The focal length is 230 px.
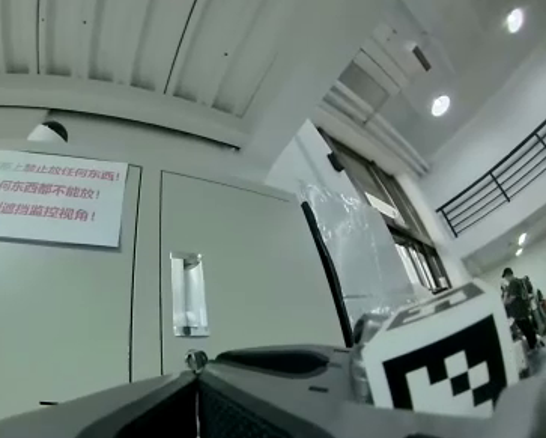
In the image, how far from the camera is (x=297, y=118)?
1303 mm

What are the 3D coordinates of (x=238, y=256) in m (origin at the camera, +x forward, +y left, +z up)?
(0.323, 0.048, -0.054)

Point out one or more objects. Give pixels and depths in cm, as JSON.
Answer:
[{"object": "recessed handle", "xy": [187, 291], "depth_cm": 24.4}, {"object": "white sign", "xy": [39, 197], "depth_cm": 18.7}, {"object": "round lock", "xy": [193, 358], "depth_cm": 19.6}]

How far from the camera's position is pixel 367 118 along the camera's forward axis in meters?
4.54

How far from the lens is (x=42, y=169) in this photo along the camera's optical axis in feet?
0.69

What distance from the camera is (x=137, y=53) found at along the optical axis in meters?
0.96

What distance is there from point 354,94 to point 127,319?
15.947 feet

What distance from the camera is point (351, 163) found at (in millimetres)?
4203

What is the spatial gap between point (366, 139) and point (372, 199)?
5.734ft

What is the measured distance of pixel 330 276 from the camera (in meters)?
0.50

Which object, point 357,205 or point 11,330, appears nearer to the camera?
point 11,330

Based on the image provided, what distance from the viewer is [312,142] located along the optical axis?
2.37 metres

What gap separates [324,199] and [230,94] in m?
1.05

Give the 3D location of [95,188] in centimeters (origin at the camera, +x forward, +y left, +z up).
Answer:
(24.4, 23.0, 5.0)

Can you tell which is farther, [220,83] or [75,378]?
[220,83]

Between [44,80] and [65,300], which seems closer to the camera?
[65,300]

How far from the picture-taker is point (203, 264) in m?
0.28

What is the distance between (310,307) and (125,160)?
0.37 meters
